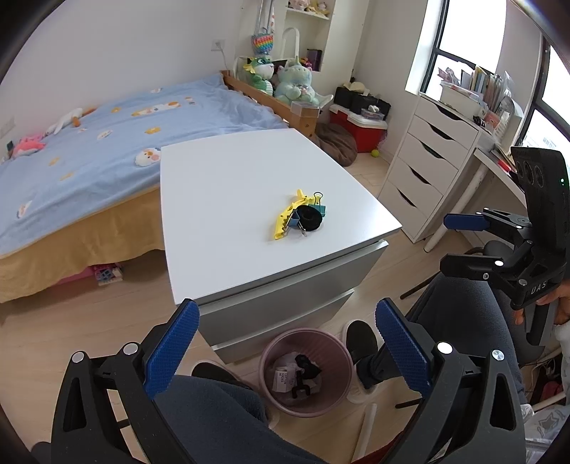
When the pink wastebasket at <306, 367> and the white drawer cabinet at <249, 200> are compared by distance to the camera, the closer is the white drawer cabinet.
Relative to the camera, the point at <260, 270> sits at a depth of 24.1 cm.
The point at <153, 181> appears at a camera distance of 46.0 cm.
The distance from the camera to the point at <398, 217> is 107.8 cm.
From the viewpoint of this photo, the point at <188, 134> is 54.1 cm away.
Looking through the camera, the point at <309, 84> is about 111.9 cm away.
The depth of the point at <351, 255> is 33.0 cm.
